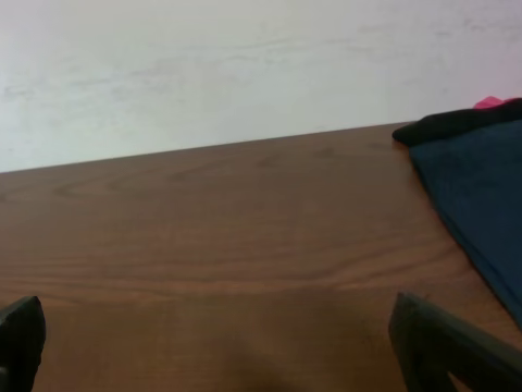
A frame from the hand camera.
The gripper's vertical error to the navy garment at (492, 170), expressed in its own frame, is 0.06 m down.
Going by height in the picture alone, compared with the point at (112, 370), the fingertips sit higher.
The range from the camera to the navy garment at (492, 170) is 0.38 m.
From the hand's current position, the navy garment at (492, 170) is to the right.
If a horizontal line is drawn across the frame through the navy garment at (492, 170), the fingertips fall below it.
